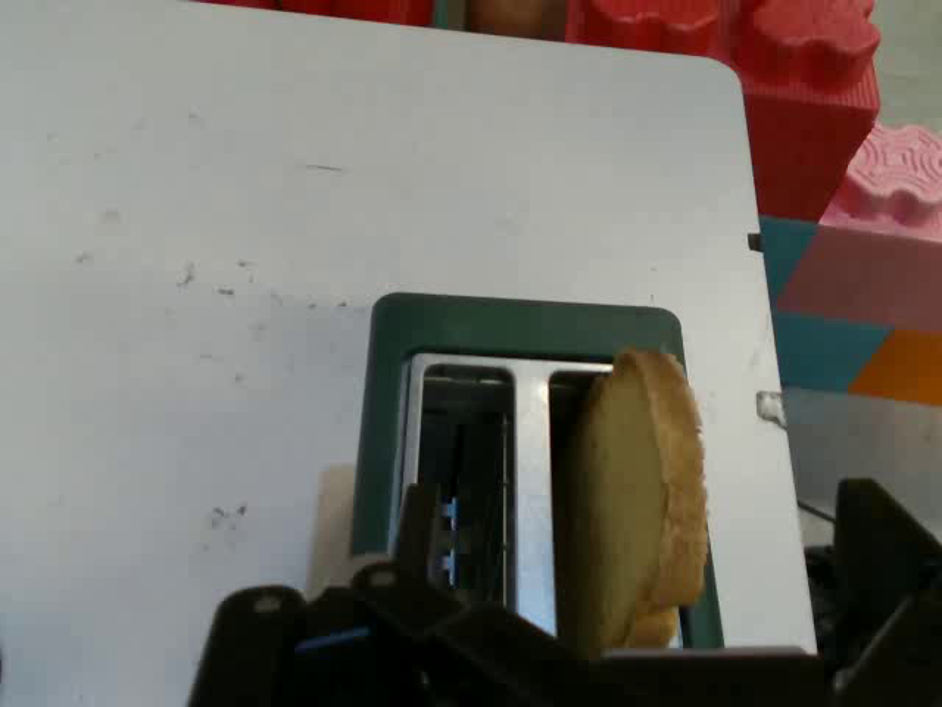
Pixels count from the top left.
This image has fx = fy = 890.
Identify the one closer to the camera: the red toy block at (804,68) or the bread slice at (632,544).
bread slice

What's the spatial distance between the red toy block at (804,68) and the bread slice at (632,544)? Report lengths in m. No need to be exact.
0.70

